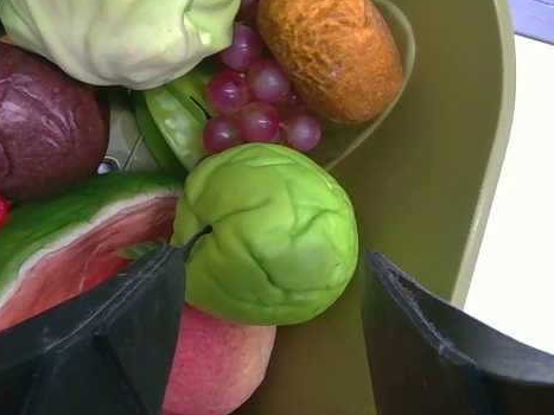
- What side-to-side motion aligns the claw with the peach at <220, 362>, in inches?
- 0.8 in to the left
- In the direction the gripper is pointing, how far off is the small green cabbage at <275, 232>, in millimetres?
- 12 mm
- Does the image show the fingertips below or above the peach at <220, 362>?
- above
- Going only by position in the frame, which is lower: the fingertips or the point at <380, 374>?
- the point at <380, 374>
